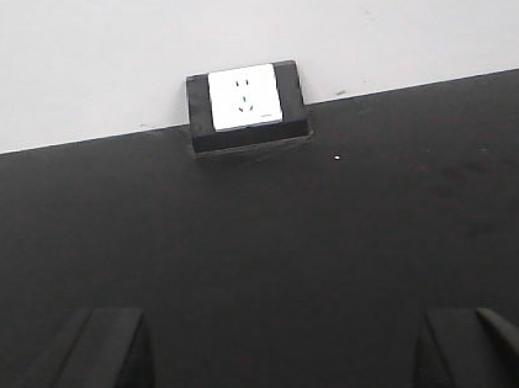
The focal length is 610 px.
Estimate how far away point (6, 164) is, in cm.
79.8
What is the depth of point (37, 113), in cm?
80.4
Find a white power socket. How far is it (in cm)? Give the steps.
Position in the image: (245, 99)
Edge pixels: (211, 102), (276, 92)
Span in pixels = sqrt((276 - 211)^2 + (102 - 92)^2) = 66 px
Real span: about 8.4 cm
Depth = focal length * real span / span in pixels = 610 * 8.4 / 66 = 77.6 cm
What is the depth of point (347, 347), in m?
0.473
